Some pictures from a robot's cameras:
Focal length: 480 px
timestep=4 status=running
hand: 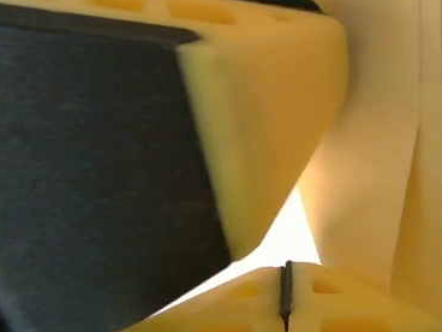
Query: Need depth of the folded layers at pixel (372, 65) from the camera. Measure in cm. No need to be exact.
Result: The camera is 9 cm from the folded layers at pixel (372, 65).
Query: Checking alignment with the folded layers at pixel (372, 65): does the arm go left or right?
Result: Pretty sure it's right.
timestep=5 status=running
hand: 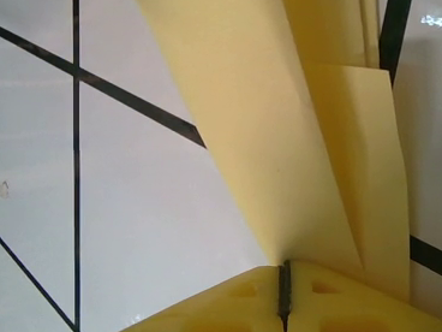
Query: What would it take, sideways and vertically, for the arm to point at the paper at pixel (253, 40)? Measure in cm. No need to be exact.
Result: It needs 1 cm to the left and 5 cm up.
